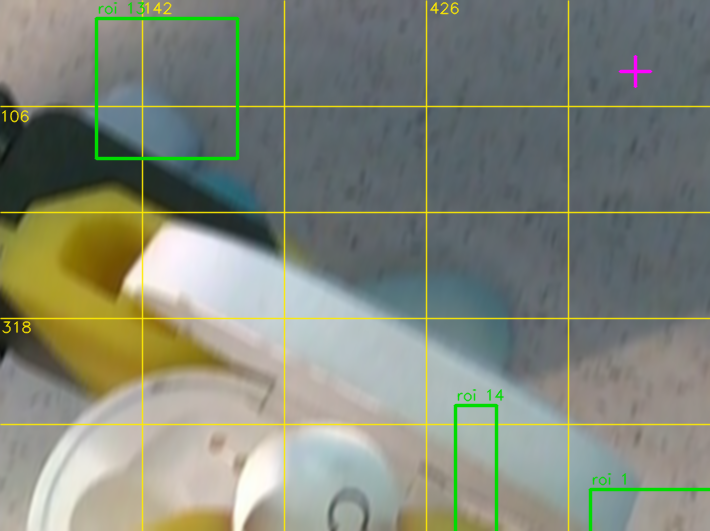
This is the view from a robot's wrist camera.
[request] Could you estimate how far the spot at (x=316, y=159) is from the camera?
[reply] 37.7 centimetres.
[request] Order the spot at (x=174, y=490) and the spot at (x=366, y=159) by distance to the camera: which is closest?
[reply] The spot at (x=174, y=490).
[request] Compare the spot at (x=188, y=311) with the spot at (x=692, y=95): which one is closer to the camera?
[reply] The spot at (x=188, y=311).
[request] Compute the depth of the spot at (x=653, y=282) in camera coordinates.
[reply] 35.1 centimetres.
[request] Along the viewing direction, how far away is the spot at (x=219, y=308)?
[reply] 10.8 centimetres.
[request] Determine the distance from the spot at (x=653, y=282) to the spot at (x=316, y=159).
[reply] 12.5 centimetres.
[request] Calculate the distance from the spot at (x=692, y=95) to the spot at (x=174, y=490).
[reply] 29.7 centimetres.
